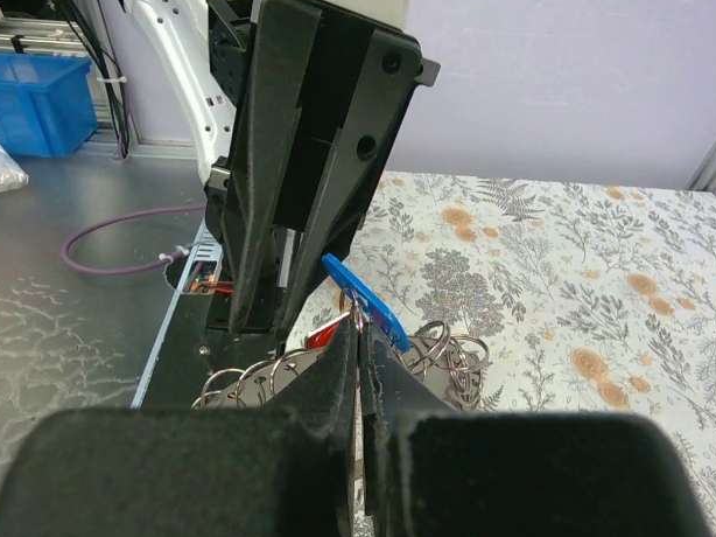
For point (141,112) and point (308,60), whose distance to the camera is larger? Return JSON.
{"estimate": "point (141,112)"}
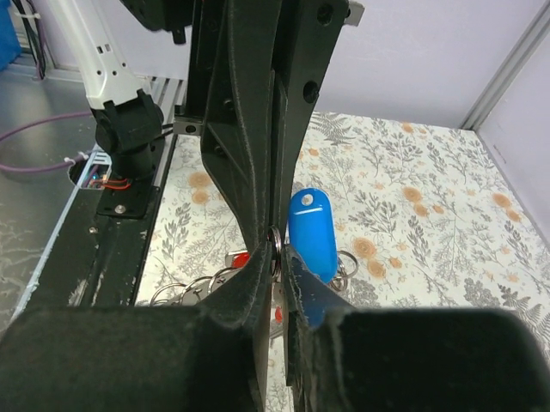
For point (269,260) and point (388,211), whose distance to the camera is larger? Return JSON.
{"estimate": "point (388,211)"}
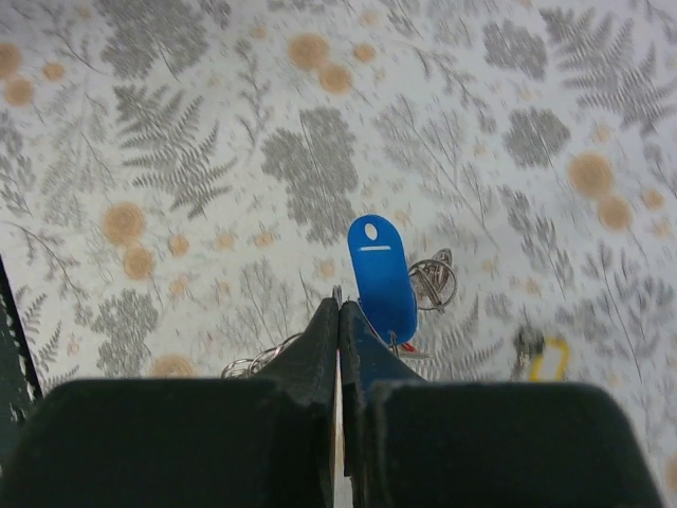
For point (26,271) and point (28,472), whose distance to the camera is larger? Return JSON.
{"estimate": "point (26,271)"}
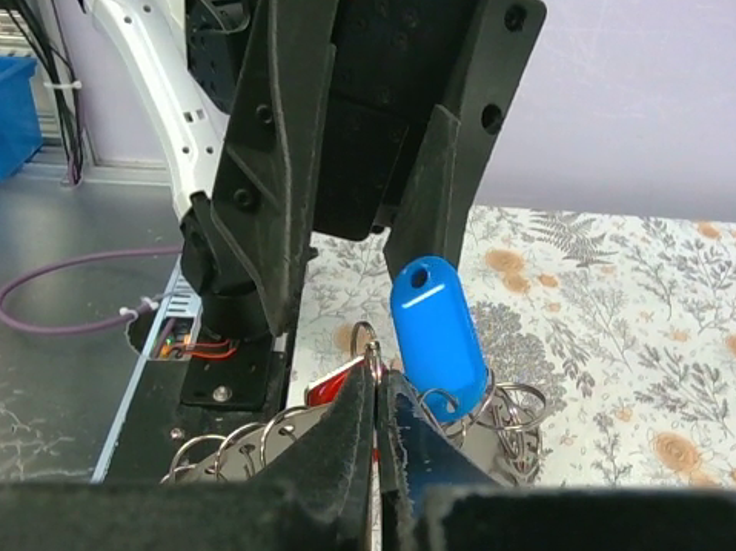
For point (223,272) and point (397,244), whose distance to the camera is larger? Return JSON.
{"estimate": "point (223,272)"}
